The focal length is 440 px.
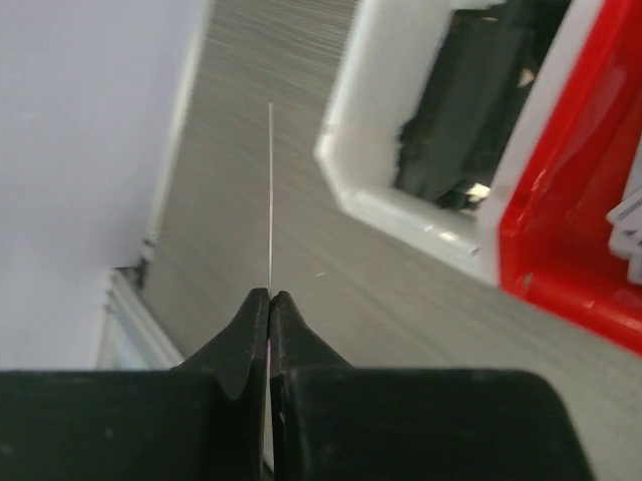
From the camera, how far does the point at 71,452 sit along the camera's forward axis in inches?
1.12

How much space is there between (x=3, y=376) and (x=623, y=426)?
30.4 centimetres

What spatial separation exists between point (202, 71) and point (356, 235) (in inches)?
11.00

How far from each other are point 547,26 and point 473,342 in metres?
0.19

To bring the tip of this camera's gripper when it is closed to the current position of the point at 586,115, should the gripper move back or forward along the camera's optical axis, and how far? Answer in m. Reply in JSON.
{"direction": "forward", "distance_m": 0.049}

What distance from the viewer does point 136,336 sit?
62.4 centimetres

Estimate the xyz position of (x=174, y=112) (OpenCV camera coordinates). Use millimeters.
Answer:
(-209, -182, 599)

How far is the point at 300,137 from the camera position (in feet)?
1.29

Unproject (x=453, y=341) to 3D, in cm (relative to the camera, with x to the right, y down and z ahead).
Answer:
(9.1, 7.0, 31.1)

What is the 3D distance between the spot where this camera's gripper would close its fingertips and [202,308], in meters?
0.39

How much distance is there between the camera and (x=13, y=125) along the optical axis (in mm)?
465

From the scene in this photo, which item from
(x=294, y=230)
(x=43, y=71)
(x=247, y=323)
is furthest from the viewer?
(x=43, y=71)

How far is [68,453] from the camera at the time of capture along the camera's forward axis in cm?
2.8

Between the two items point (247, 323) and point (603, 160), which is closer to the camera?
point (247, 323)

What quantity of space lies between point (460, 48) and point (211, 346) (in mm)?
261

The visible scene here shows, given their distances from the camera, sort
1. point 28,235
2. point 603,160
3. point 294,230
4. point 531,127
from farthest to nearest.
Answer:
point 28,235 → point 294,230 → point 603,160 → point 531,127

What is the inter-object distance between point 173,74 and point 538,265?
1.696ft

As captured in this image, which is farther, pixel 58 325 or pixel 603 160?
pixel 58 325

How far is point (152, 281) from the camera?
1.921 feet

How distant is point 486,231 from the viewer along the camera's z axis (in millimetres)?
218

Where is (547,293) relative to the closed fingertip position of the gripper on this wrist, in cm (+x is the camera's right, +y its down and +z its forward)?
(13.2, 0.7, 8.3)

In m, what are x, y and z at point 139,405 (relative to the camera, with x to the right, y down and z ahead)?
(-0.014, 0.012, 0.031)

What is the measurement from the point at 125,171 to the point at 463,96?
1.594 feet

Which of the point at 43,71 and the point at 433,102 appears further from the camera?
the point at 43,71

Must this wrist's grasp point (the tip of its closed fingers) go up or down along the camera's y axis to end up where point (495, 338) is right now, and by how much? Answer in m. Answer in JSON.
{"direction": "down", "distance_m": 0.044}

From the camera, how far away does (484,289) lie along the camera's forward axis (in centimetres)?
29.6

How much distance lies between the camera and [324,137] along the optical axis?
0.27m
